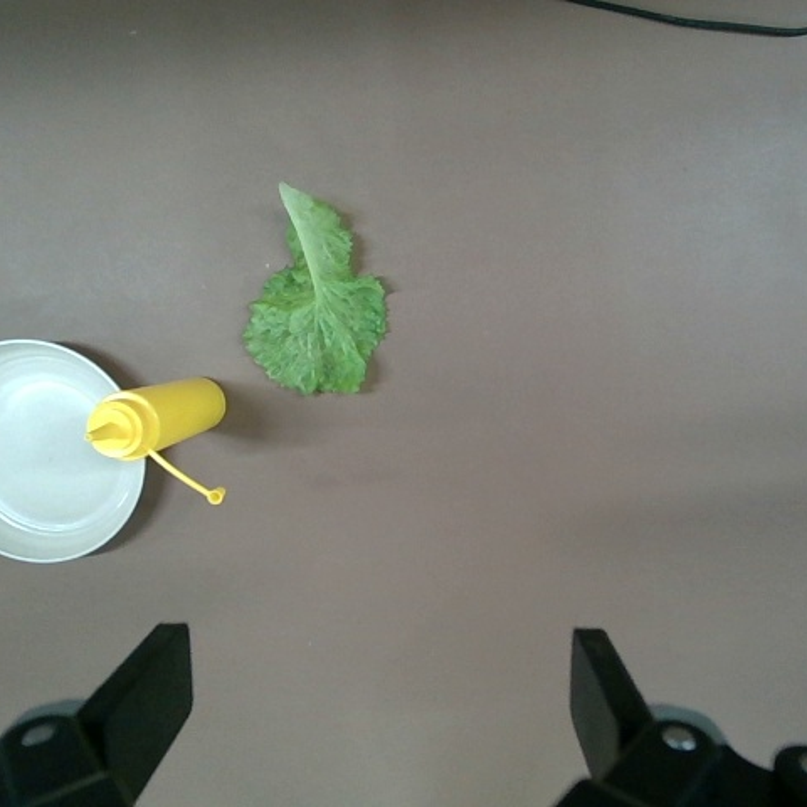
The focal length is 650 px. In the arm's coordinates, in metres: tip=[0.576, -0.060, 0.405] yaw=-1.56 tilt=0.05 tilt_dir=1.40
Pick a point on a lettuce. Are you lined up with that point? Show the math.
Lettuce: at (318, 313)
Spot straight below the gripper: (436, 425)
Error right in the image ≈ -0.096 m
Error up in the image ≈ 0.096 m
Image right, in the arm's axes = (cos(yaw), sin(yaw)) = (cos(-1.56), sin(-1.56)) = (0.011, -1.000)
Image up, in the arm's axes = (-sin(yaw), cos(yaw)) = (1.000, 0.011)
Move = error right × image right + error up × image up = -0.096 × (0.011, -1.000) + 0.096 × (1.000, 0.011) = (0.095, 0.097) m
Target = tip + move = (0.576, -0.060) + (0.095, 0.097) = (0.671, 0.037) m
Length of the move = √(0.095² + 0.097²) = 0.136 m
Lined up (within 0.02 m)? 0.136 ≥ 0.02, so no
